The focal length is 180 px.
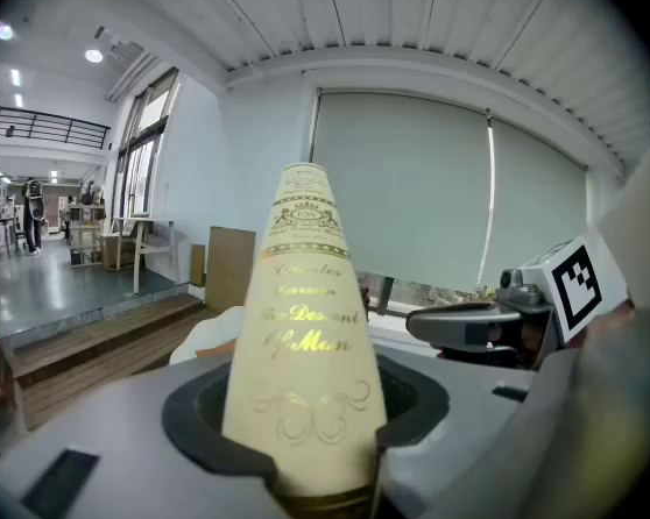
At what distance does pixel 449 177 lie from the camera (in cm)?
137.5

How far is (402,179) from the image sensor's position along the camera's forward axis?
146.2 cm

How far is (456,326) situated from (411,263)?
1.57 m

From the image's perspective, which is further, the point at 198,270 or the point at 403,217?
the point at 198,270

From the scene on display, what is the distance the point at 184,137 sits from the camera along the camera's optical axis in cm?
165.3

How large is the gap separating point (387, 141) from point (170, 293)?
2.71 m

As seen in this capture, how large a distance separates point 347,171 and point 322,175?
1595mm

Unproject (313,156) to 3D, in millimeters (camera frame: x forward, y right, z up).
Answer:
(1583, -95, 1014)

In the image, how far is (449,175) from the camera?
137.2 centimetres

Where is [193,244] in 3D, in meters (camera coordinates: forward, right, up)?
(1.722, -1.514, 0.177)

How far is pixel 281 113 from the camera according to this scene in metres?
1.40

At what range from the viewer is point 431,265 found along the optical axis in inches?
58.98

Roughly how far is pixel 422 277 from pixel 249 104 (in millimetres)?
2509

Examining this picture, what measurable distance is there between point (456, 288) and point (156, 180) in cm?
401.3

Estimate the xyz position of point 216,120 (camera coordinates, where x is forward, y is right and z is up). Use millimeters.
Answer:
(1535, -1250, 1675)

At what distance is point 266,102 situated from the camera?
1.41 meters

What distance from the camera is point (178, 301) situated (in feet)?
4.75

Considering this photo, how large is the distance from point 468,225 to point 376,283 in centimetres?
103.6

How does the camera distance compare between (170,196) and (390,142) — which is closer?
(390,142)

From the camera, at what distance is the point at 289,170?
0.15 metres
